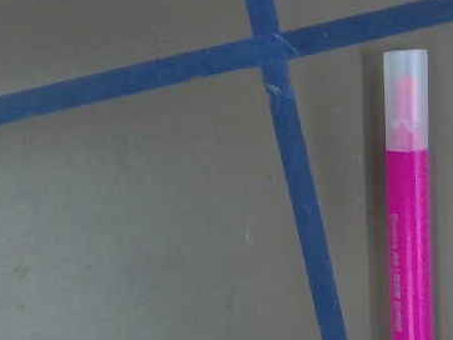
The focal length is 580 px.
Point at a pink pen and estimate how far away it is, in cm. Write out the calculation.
Position in the image: (406, 75)
Edges: (388, 226), (429, 225)
Span in the image = √((429 − 388)² + (226 − 225)²) = 41 px
True span ≈ 1.5 cm
Depth = focal length × true span ÷ span in the image = 580 × 1.5 ÷ 41 = 21.2 cm
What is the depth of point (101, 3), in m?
0.205
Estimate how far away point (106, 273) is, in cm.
22.4
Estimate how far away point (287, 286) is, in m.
0.228
